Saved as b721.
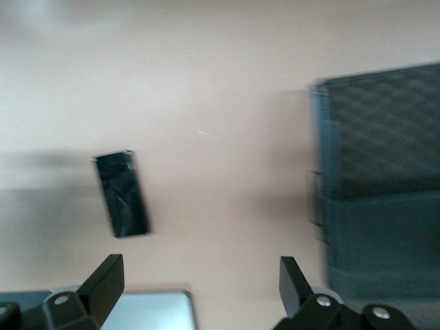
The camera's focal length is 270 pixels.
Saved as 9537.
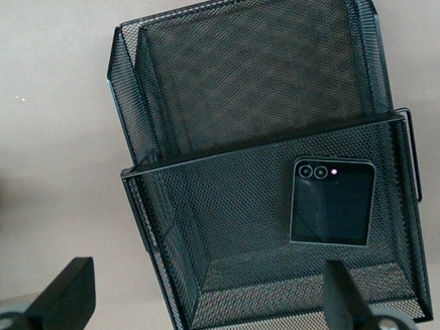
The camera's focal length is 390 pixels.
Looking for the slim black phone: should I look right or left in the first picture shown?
left
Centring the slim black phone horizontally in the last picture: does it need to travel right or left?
left
